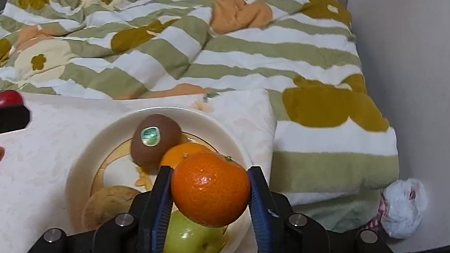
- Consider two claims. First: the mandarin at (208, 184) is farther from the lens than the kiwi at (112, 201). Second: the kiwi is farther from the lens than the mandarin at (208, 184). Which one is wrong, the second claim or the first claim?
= the first claim
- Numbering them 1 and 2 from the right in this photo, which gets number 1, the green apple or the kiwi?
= the green apple
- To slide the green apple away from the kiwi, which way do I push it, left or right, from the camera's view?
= right
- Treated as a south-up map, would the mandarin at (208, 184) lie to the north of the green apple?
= no
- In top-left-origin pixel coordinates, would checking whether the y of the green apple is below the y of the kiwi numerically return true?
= no
